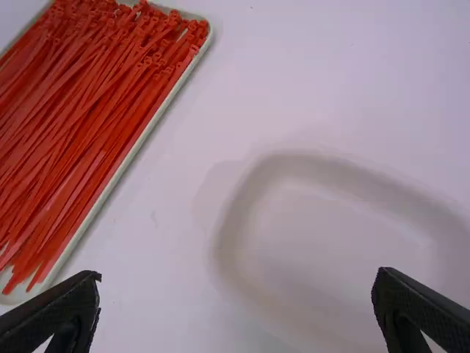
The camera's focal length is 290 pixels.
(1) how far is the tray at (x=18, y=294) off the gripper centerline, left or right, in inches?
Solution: 7.9 in to the left
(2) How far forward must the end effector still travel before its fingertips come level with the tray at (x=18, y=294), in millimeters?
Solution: 119 mm
